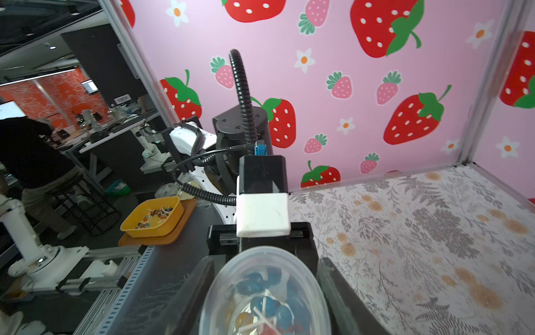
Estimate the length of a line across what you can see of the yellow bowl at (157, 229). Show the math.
Physical size ≈ 26.4 cm
Edges: (122, 222), (182, 214)
Apparent size = √((182 - 122)² + (222 - 214)²) = 61 px
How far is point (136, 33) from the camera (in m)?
0.568
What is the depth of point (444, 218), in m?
0.537
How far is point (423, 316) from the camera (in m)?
0.392
